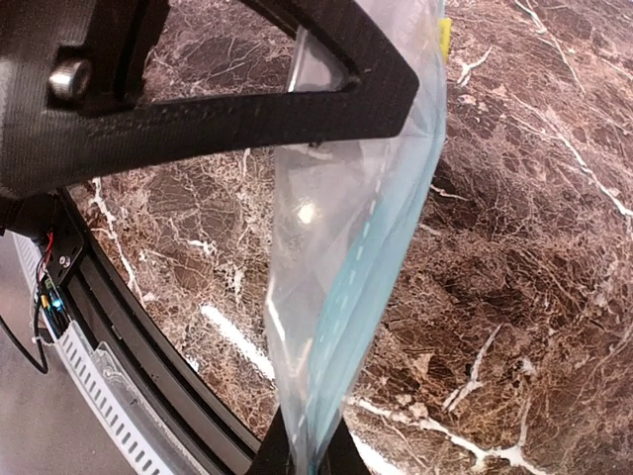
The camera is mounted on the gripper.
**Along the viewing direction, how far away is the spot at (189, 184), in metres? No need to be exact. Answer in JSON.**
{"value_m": 0.31}

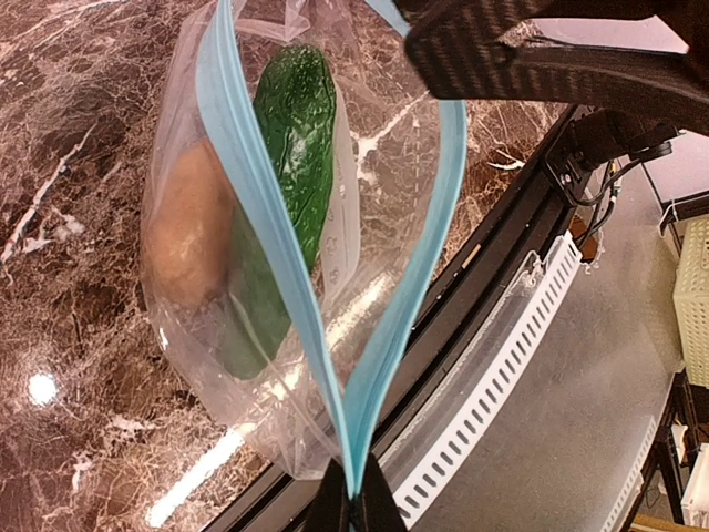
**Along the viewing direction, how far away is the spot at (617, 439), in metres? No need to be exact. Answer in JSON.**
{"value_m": 0.37}

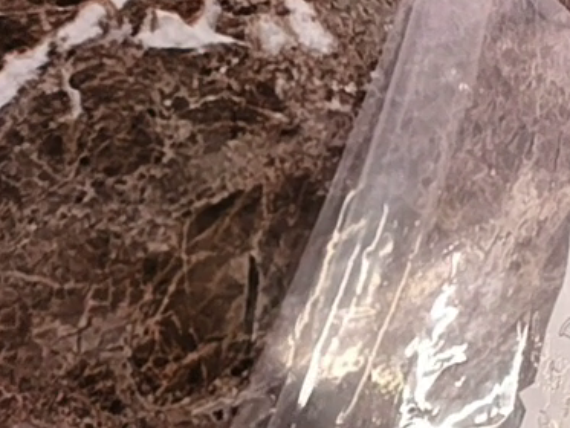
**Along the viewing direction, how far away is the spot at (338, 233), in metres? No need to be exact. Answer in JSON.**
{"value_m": 0.12}

